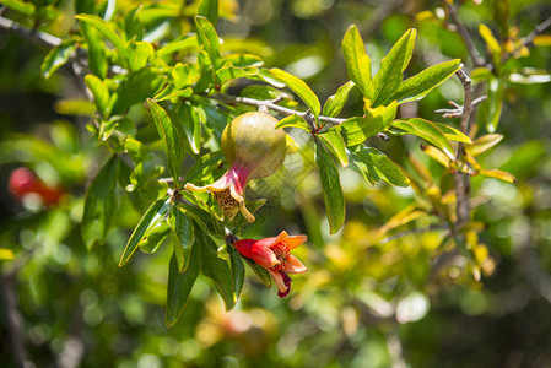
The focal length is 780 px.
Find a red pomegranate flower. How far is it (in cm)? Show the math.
Position in the image: (275, 256)
Edge pixels: (242, 239), (302, 272)
Size in the image = √((302 − 242)² + (272 − 239)²) = 68 px
Real size ≈ 3.7 cm
Distance = focal length × real size ÷ size in the image = 780 × 3.7 ÷ 68 = 42.4 cm
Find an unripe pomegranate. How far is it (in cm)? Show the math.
Position in the image: (247, 160)
Edge pixels: (221, 209), (269, 114)
Size in the image = √((269 − 221)² + (209 − 114)²) = 106 px
Real size ≈ 5.6 cm
Distance = focal length × real size ÷ size in the image = 780 × 5.6 ÷ 106 = 41.2 cm
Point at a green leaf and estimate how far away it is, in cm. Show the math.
Position in the image: (330, 188)
Edge pixels: (318, 141), (339, 228)
Size in the image = √((339 − 318)² + (228 − 141)²) = 89 px
Real size ≈ 5.0 cm
Distance = focal length × real size ÷ size in the image = 780 × 5.0 ÷ 89 = 43.8 cm
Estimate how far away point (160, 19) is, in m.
0.560
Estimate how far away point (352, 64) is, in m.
0.431
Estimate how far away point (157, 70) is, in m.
0.479
